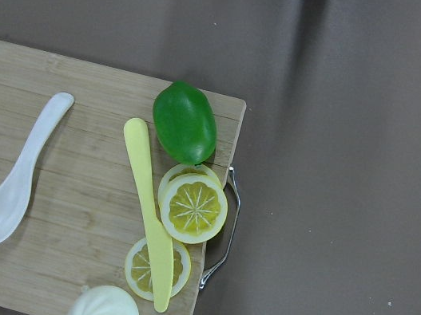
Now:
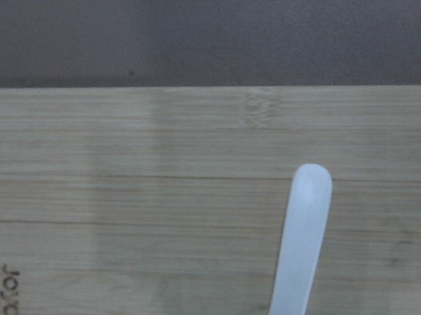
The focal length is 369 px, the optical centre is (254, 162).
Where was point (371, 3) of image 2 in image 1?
[125, 31]
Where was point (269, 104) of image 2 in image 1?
[58, 62]
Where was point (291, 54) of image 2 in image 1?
[83, 45]
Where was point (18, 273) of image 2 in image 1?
out of view
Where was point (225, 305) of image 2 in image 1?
[11, 151]
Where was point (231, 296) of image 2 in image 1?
[15, 147]
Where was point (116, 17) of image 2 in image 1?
[6, 7]
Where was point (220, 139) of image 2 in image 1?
[31, 73]
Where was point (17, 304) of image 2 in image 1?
out of view
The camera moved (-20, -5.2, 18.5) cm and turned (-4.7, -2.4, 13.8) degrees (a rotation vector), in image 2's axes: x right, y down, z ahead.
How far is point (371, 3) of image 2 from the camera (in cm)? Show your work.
Same point in image 1: (125, 31)
Lens distortion: small
Corrected for the turn = (125, 31) rotated by (4.7, 2.4, -13.8) degrees = (107, 32)
Shift in x = 107 - 371 = -264 px
Pixels from centre = 107 - 254 = -147 px
Depth = (focal length * move right - pixels from centre * move ahead) / shift = (369 * (-20) - (-147) * 18.5) / (-264) = (-7380 - (-2719.5)) / (-264) = -4660.5 / (-264) = 17.7 cm
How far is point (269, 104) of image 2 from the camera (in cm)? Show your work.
Same point in image 1: (58, 62)
Lens distortion: small
Corrected for the turn = (58, 62) rotated by (4.7, 2.4, -13.8) degrees = (52, 80)
Shift in x = 52 - 269 = -217 px
Pixels from centre = 52 - 254 = -202 px
Depth = (focal length * move right - pixels from centre * move ahead) / shift = (369 * (-20) - (-202) * 18.5) / (-217) = (-7380 - (-3737)) / (-217) = -3643 / (-217) = 16.8 cm
